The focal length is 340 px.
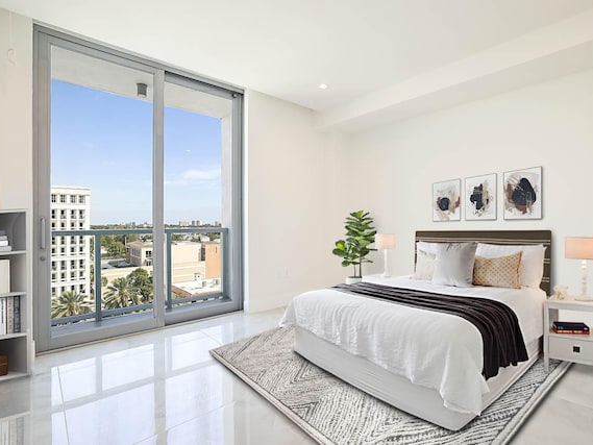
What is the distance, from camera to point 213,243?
4.78 meters

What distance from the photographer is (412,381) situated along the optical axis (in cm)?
200

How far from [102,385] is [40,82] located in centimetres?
277

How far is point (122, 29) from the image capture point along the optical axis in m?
3.23

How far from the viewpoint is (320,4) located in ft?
9.12

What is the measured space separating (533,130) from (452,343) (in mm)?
2884

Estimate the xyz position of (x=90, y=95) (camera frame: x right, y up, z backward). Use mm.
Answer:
(-2197, 1357, -3733)

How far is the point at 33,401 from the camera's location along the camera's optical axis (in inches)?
94.1

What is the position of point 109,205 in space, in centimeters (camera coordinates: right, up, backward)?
(-205, 18, -385)

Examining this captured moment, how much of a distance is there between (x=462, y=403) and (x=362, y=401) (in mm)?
670

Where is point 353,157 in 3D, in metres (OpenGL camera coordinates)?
(0.96, 1.07, -5.63)

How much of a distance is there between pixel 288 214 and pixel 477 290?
280 cm

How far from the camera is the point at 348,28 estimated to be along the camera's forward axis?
10.2 feet

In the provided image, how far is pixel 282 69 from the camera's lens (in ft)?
13.0

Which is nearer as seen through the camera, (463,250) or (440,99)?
(463,250)

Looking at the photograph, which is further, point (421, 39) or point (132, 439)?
point (421, 39)

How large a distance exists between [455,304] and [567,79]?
2.72 m

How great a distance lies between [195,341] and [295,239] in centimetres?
212

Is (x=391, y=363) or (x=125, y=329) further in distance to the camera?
(x=125, y=329)

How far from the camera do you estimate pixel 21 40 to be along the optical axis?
3045 millimetres

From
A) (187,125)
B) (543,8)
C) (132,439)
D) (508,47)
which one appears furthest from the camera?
(187,125)

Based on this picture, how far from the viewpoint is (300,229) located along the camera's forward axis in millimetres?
5204

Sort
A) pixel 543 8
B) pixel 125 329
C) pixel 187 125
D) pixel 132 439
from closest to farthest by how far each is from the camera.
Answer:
1. pixel 132 439
2. pixel 543 8
3. pixel 125 329
4. pixel 187 125
